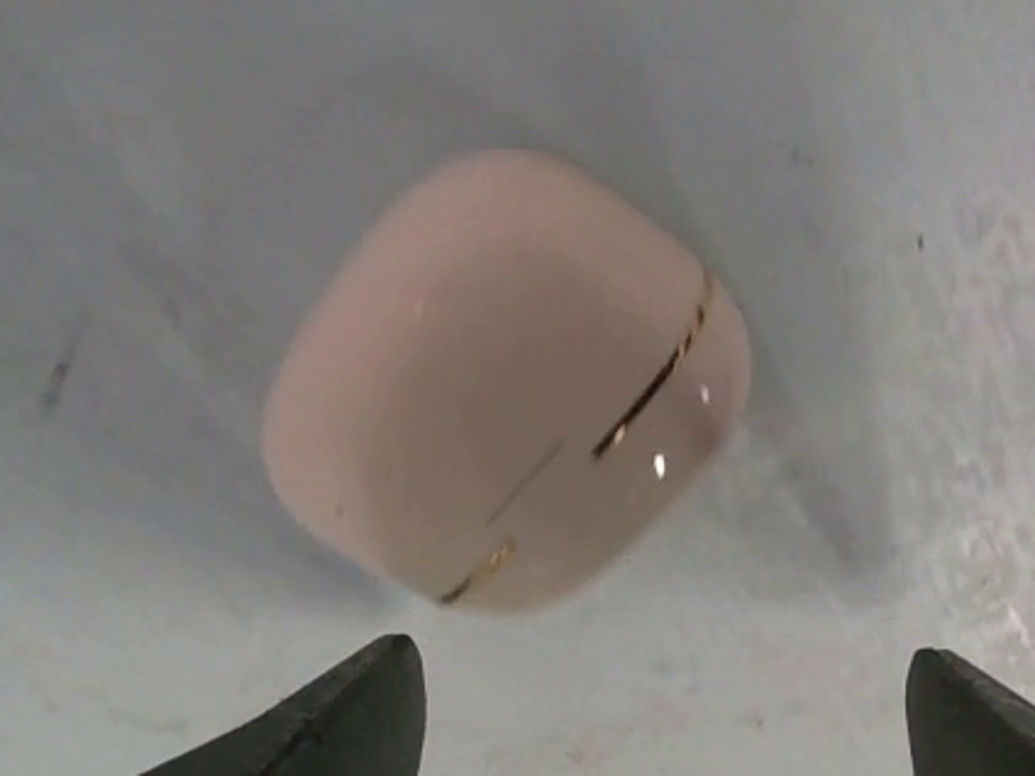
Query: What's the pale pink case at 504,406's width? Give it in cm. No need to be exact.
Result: Around 5 centimeters, I'd say.
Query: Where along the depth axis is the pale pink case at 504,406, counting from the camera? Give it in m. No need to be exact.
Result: Maybe 0.12 meters.
